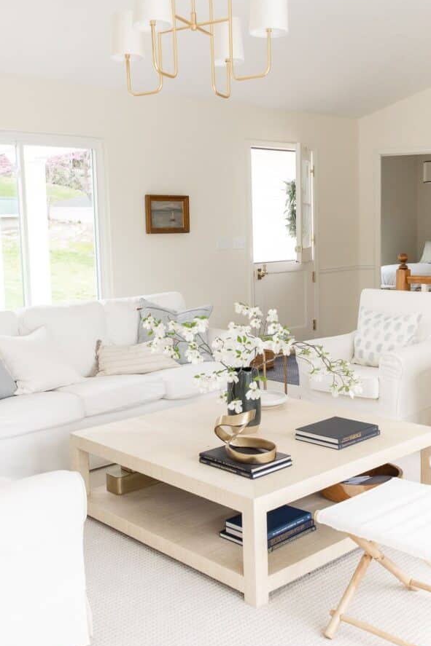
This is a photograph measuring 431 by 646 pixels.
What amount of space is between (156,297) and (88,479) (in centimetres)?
194

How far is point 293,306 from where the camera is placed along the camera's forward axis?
25.3 ft

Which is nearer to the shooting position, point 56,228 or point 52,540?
point 52,540

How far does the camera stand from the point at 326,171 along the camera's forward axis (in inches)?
312

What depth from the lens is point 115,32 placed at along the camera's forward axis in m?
3.37

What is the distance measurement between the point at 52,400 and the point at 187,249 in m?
2.91

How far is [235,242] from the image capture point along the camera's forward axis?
700 centimetres

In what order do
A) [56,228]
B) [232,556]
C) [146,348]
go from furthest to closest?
1. [56,228]
2. [146,348]
3. [232,556]

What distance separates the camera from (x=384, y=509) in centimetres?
245

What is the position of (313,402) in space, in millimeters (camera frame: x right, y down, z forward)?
(619, 503, 4709)

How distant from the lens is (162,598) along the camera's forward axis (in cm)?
276

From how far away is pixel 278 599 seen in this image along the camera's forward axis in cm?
274

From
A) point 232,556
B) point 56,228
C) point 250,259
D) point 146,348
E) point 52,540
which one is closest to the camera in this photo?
point 52,540

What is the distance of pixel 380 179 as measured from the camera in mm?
8254

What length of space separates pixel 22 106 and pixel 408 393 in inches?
133

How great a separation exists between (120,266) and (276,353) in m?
3.27

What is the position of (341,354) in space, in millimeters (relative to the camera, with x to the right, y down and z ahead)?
(845, 209, 4973)

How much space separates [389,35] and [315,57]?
623mm

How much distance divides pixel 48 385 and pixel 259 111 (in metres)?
4.06

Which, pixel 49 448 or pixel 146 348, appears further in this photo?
pixel 146 348

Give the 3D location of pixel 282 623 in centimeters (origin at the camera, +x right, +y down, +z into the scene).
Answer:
(23, 103, 257)

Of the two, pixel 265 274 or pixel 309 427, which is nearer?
pixel 309 427

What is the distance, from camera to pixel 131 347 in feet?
15.5
